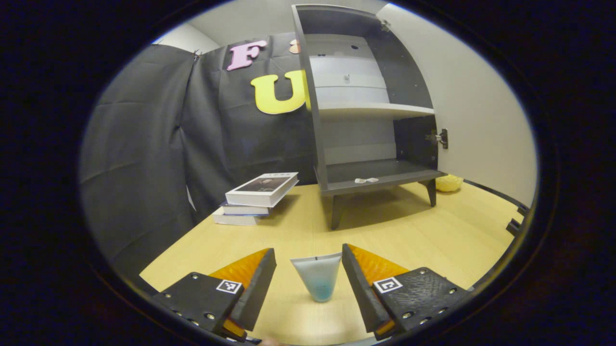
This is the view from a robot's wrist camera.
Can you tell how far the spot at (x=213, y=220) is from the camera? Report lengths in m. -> 0.498 meters
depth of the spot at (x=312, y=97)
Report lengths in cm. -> 29.4 centimeters
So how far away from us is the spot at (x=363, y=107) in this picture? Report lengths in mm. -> 305 millimeters
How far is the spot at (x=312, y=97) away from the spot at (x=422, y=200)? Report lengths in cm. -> 52.4 centimeters
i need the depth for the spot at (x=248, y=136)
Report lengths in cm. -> 79.6 centimeters
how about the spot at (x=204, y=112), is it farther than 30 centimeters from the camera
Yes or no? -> yes
